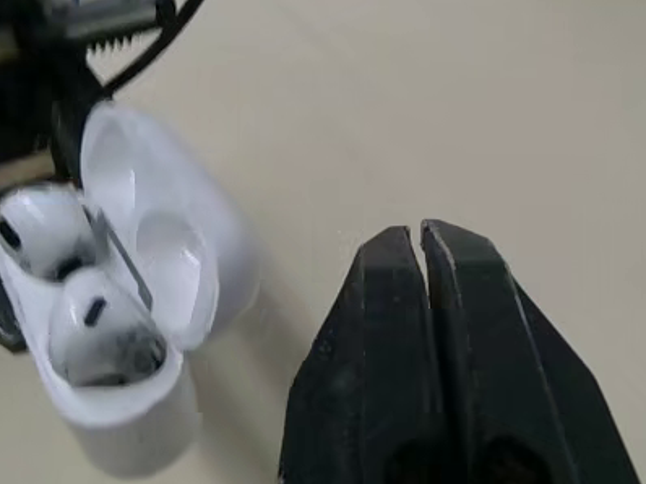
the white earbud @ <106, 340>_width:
1.6 cm.
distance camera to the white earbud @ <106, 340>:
8.5 cm.
